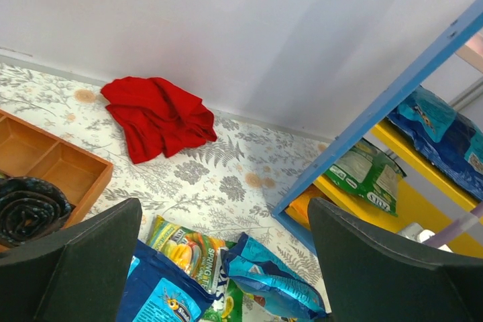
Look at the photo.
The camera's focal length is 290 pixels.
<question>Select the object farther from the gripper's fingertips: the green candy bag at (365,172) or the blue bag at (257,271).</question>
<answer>The green candy bag</answer>
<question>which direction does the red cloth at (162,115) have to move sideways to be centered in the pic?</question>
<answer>Right</answer>
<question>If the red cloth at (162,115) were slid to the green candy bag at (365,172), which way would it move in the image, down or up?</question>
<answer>Down</answer>
